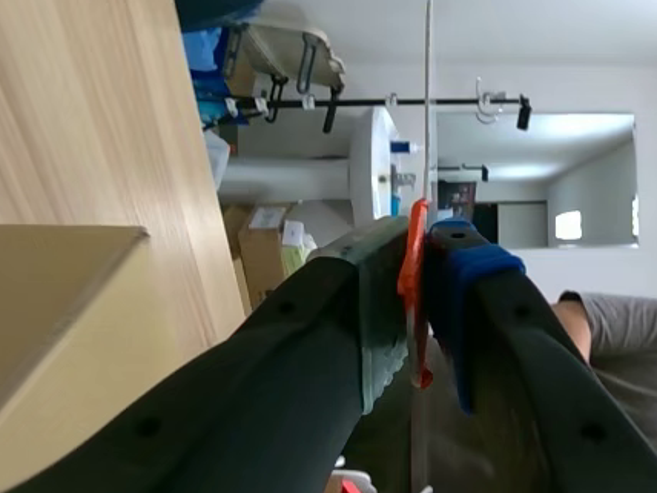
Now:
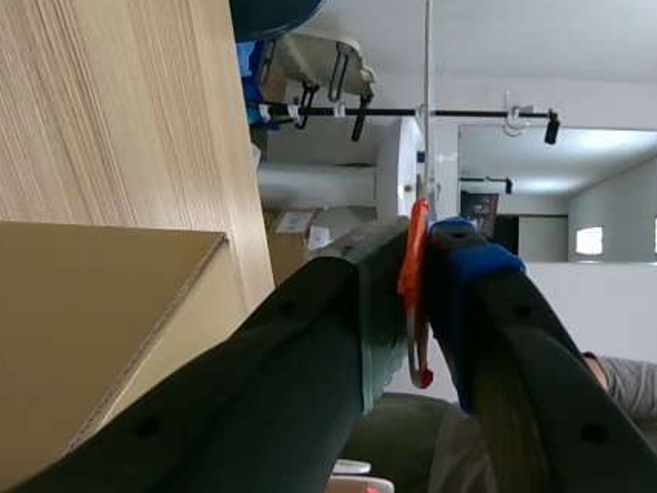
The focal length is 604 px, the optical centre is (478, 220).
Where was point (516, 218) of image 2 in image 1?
[495, 206]
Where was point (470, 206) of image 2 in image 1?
[448, 195]
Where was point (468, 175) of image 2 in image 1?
[445, 164]
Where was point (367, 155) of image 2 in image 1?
[340, 147]
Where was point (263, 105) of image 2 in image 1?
[230, 99]
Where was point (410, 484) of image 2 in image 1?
[387, 474]
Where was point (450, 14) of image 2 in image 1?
[417, 2]
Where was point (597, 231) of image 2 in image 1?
[576, 215]
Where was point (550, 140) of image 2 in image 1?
[522, 126]
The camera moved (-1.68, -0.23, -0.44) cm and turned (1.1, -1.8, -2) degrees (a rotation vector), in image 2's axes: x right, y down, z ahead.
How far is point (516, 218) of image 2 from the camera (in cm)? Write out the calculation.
In image 1: (495, 206)
Lens distortion: small
Corrected for the turn = (495, 206) rotated by (-1.1, 1.8, 2) degrees = (514, 219)
Disparity in x = 514 - 516 = -2 px, too small to triangulate
Estimated depth ≈ 276.0 cm
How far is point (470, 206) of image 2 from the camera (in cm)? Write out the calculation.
In image 1: (448, 195)
Lens distortion: small
Corrected for the turn = (448, 195) rotated by (-1.1, 1.8, 2) degrees = (468, 206)
Disparity in x = 468 - 470 = -2 px, too small to triangulate
Estimated depth ≈ 271.0 cm
